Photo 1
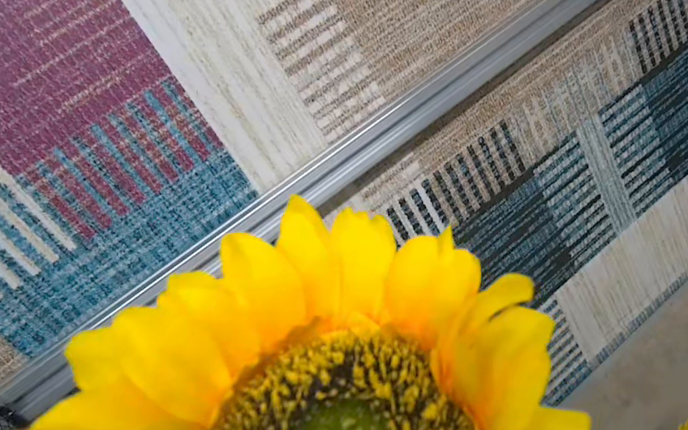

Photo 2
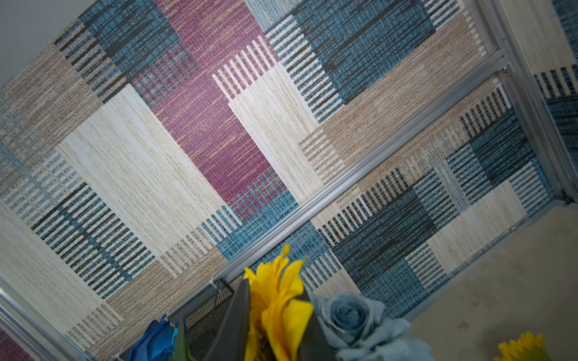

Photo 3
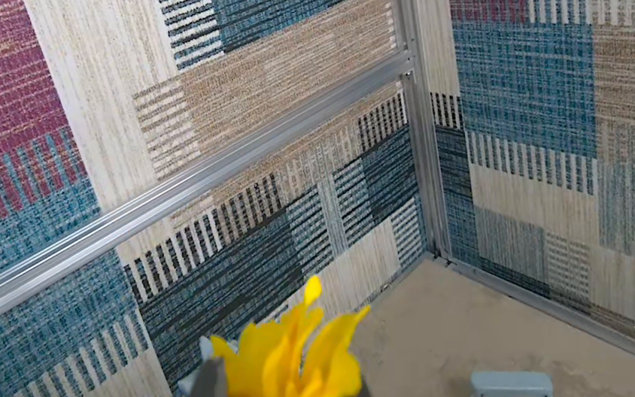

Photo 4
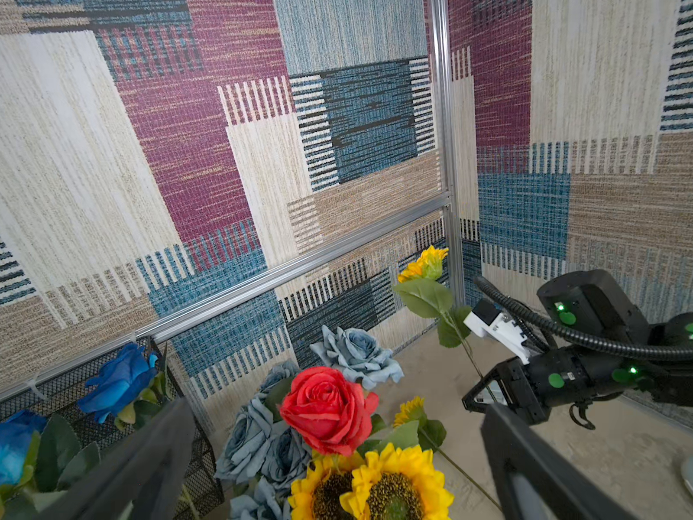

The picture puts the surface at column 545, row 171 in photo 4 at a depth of 25.2 inches.
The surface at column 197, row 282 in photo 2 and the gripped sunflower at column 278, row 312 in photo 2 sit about 19.8 inches from each other.
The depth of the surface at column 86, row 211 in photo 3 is 23.6 inches.
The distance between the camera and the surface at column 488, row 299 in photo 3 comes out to 35.6 inches.
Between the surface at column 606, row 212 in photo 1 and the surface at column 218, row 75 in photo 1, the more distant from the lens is the surface at column 606, row 212 in photo 1.
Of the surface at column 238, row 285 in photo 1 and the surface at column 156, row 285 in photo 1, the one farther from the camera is the surface at column 156, row 285 in photo 1.
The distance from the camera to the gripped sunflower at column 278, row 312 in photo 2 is 2.9 inches.
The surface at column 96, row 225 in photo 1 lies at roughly 19.0 inches from the camera.
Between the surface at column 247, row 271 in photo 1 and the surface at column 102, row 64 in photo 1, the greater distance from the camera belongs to the surface at column 102, row 64 in photo 1.
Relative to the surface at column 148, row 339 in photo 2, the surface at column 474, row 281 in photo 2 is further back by 10.2 inches.
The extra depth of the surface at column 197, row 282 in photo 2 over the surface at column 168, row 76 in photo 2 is 3.2 inches.
